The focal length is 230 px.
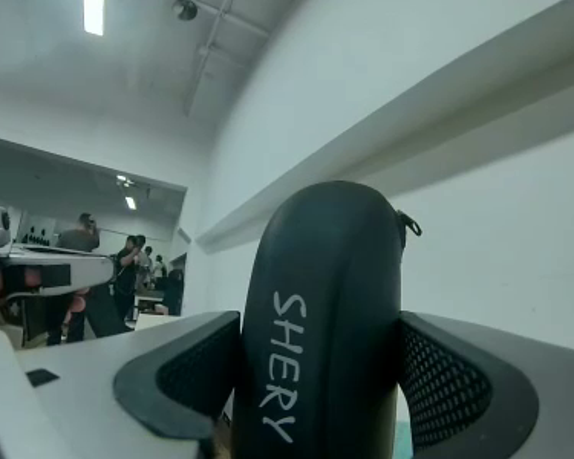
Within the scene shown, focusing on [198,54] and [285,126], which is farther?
[198,54]

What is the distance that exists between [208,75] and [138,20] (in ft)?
3.106

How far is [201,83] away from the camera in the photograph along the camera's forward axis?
229.3 centimetres

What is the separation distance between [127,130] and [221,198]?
1951 millimetres

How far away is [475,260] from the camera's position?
1.244 feet

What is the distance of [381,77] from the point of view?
0.457 metres

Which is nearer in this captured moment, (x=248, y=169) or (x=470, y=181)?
(x=470, y=181)

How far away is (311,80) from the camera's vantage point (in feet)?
2.580

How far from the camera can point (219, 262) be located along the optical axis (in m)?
2.169

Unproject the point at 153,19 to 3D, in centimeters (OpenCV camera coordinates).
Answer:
(-137.3, -194.8, 156.1)

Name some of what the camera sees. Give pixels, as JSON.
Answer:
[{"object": "black zip case", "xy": [314, 355]}]

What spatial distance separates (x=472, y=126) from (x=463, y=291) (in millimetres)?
372

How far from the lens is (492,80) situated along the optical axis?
299mm

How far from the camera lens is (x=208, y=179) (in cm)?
254.8

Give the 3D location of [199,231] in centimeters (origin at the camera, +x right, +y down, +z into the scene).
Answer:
(-93.8, 3.5, 245.4)

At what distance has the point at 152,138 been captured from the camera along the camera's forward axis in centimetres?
265.3

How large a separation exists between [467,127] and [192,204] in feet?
9.427

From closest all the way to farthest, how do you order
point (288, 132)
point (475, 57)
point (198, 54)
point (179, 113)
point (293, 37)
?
point (475, 57)
point (288, 132)
point (293, 37)
point (198, 54)
point (179, 113)
